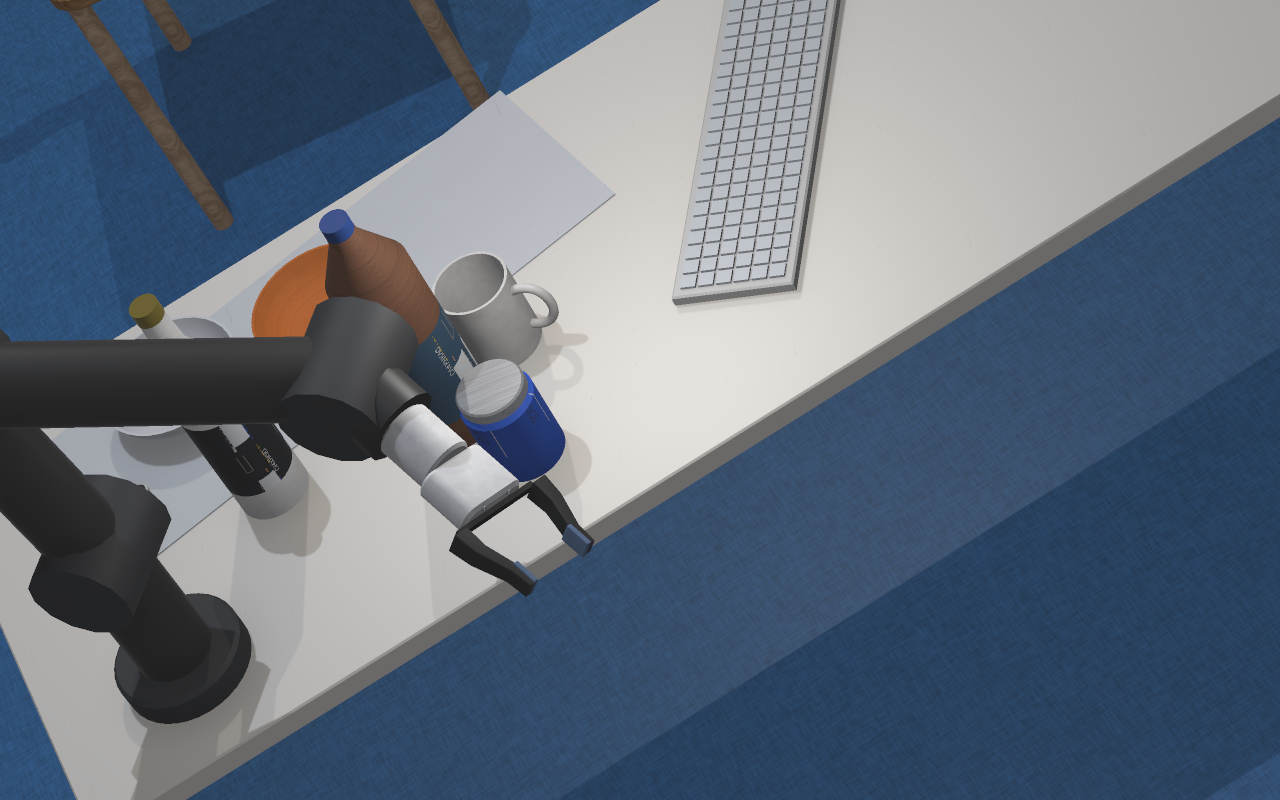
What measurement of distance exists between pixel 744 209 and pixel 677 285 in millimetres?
108

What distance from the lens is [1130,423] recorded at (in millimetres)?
4376

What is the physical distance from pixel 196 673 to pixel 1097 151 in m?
1.021

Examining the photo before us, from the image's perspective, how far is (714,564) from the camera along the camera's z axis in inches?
175.94

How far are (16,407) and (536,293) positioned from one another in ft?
1.990

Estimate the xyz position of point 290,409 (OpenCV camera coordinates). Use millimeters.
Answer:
(-318, 9, 3516)

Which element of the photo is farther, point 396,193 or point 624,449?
point 396,193

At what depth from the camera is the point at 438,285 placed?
389.1 centimetres

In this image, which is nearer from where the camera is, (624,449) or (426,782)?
(624,449)

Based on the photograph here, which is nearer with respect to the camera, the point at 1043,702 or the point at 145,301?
the point at 145,301

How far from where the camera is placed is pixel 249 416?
138.57 inches

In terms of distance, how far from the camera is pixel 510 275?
3.870 meters

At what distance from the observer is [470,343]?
388.4 centimetres

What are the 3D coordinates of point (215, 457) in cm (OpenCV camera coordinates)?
(-42.1, 5.7, 382.8)

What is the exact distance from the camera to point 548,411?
3.783 meters

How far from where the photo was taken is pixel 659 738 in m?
4.341

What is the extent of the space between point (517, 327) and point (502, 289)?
0.052 m
